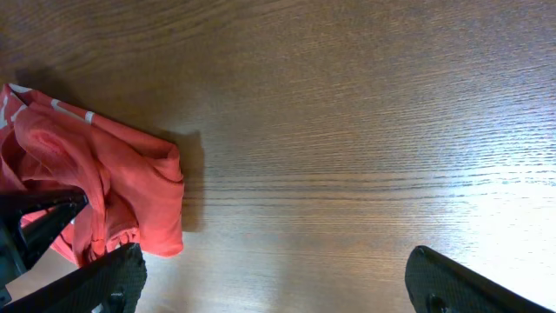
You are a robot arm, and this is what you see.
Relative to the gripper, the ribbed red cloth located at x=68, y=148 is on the left.
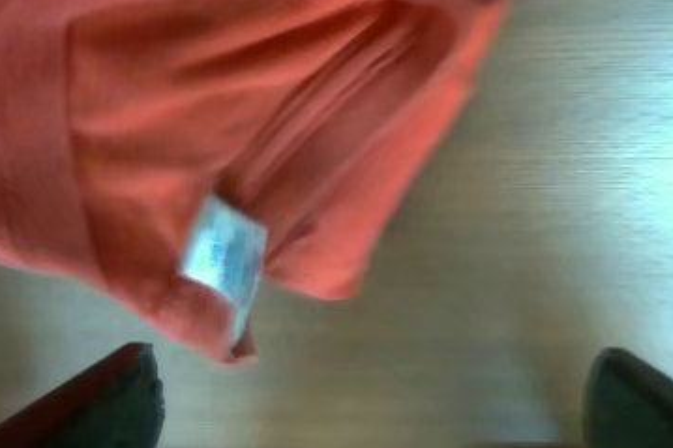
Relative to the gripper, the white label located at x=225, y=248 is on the left.
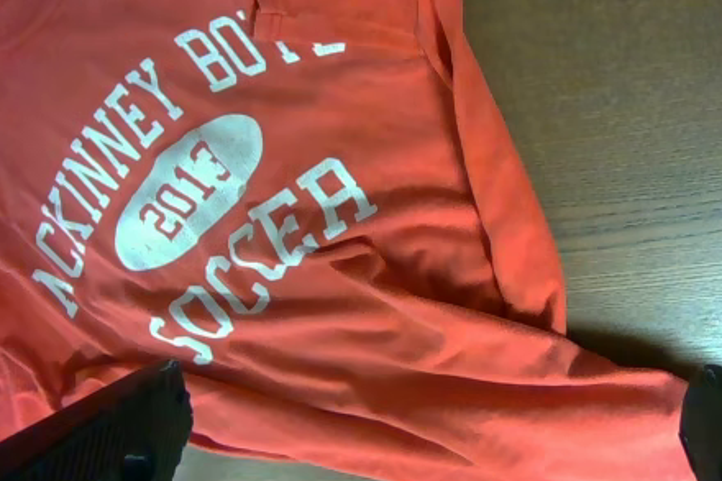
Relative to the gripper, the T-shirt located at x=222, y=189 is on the left.
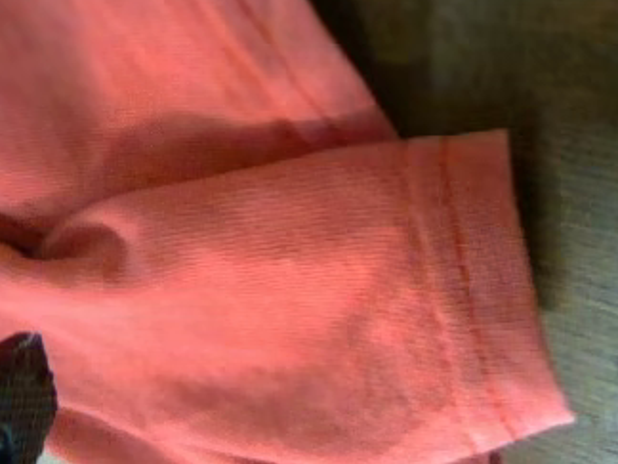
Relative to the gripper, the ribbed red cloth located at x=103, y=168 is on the left.
